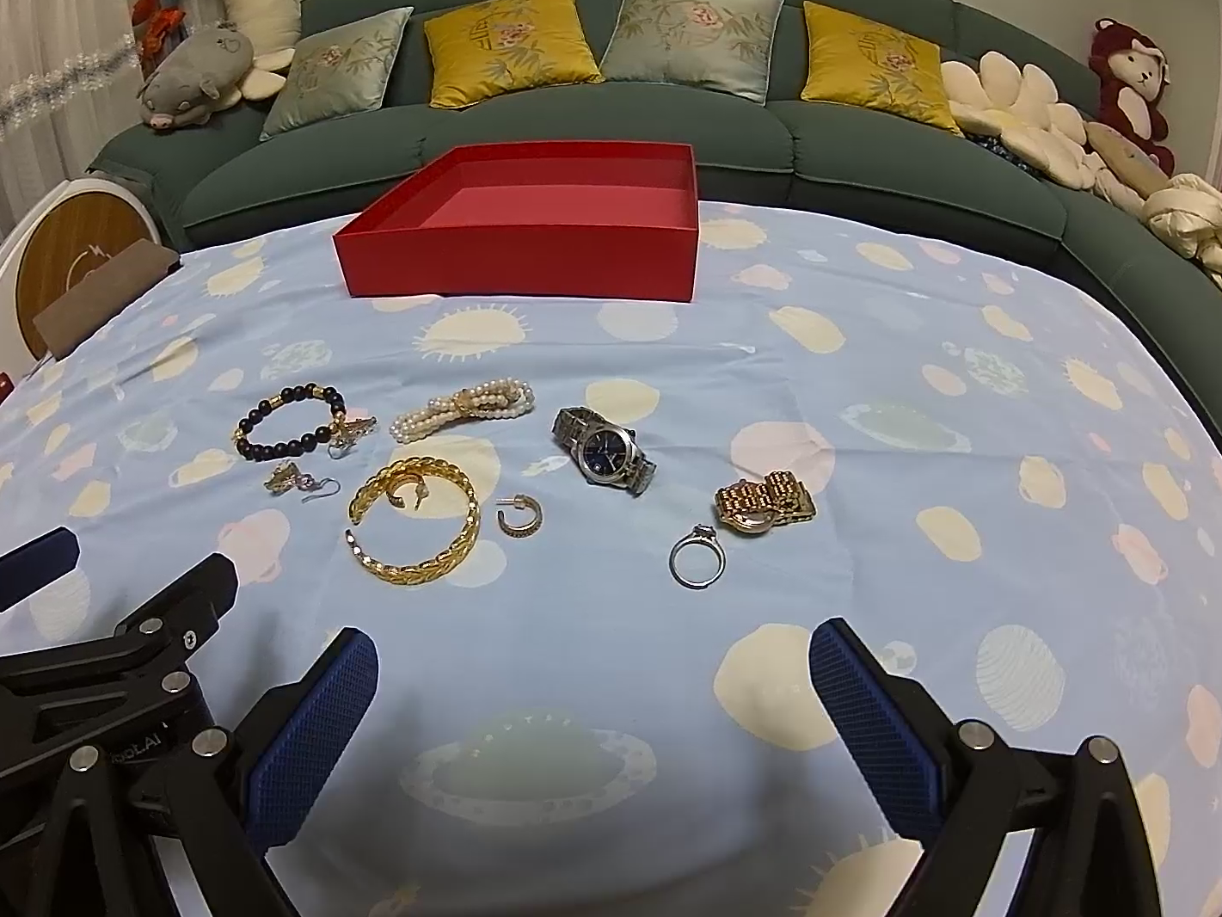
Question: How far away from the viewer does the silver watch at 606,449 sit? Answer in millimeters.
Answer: approximately 215 millimeters

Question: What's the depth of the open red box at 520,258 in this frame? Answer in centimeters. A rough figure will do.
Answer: approximately 30 centimeters

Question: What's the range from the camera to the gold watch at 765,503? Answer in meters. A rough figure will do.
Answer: approximately 0.19 meters

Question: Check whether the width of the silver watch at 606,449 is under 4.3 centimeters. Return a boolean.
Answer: true

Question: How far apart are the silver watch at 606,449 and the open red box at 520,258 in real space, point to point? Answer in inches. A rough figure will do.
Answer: approximately 6 inches

